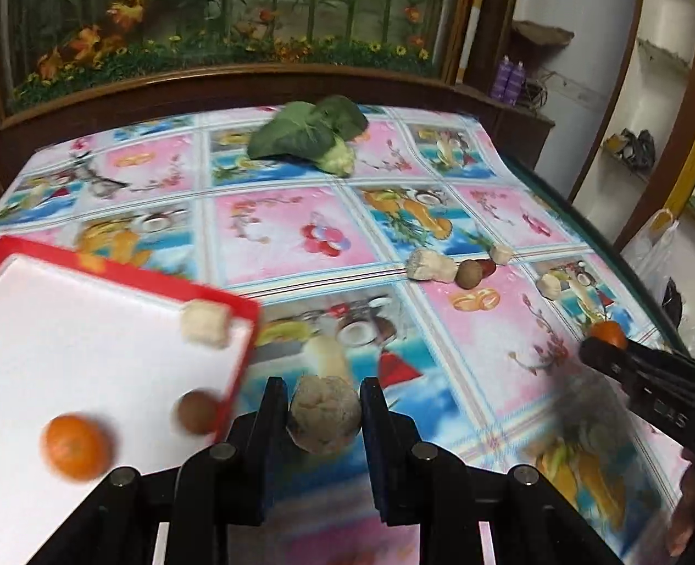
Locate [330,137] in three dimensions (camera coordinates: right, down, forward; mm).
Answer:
(-16, -150, 329)

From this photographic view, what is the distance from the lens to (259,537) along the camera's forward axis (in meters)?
0.117

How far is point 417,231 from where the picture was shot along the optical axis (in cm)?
30.3

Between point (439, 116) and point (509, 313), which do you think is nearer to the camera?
point (509, 313)

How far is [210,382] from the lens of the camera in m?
0.164

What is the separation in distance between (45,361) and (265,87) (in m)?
1.080

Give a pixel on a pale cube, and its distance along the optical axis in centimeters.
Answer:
(205,323), 16.9 centimeters

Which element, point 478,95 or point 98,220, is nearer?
point 98,220

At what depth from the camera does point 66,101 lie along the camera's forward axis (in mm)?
675

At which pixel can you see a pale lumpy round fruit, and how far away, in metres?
[323,414], 0.102 metres

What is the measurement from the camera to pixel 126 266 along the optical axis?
7.03 inches

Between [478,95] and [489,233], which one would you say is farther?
[478,95]

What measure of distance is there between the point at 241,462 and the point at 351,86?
122.7 centimetres

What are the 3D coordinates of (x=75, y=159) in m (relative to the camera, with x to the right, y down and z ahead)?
(-0.346, -0.168, 0.313)

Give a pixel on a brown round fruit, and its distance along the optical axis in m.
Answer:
(199, 410), 0.135 m

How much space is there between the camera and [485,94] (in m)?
1.220

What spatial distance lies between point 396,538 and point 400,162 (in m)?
0.400

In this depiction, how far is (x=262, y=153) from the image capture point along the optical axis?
1.145 ft

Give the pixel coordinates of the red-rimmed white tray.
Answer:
[24, 323]

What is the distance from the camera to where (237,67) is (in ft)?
2.892

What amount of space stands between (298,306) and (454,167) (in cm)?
33.5
